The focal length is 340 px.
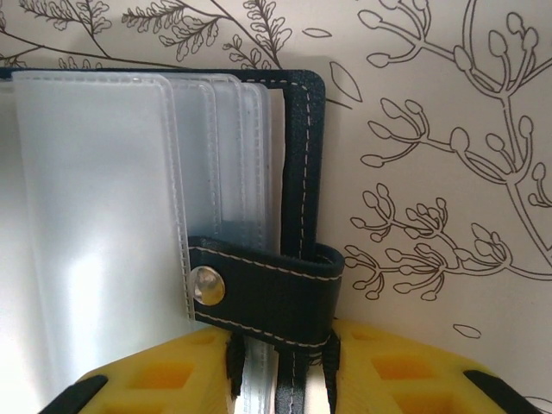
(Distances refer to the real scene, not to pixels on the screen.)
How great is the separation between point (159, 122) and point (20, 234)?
57 mm

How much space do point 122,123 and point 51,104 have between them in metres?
0.022

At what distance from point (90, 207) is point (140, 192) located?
16 millimetres

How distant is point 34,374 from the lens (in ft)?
0.340

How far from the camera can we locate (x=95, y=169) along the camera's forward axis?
78 mm

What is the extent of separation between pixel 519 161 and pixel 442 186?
0.017 meters

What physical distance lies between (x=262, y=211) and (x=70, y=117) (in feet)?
0.163

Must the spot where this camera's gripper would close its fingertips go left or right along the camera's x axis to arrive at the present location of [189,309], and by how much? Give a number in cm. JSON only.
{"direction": "left", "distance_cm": 2.2}

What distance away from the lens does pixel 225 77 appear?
0.074 meters

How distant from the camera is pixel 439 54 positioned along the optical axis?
0.074 metres

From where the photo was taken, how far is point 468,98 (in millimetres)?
75

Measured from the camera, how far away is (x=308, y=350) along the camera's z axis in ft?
0.246

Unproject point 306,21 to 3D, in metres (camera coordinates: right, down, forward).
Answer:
(0.007, -0.043, 0.078)

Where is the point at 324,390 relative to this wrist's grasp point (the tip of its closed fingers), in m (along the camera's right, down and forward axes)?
(0.012, 0.017, 0.003)

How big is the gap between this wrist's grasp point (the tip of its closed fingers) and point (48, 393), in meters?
0.078

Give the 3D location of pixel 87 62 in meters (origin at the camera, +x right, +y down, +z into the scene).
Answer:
(-0.052, -0.039, 0.091)

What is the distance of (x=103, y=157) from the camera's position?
0.076 m

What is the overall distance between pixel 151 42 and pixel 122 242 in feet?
0.169

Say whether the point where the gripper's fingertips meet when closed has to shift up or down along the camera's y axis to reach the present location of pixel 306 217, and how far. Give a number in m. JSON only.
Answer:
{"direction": "up", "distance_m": 0.033}

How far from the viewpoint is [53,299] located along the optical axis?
0.093 metres

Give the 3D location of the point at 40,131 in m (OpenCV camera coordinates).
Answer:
(-0.058, -0.018, 0.082)

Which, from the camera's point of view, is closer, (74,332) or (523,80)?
(523,80)

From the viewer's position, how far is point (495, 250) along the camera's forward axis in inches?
3.15
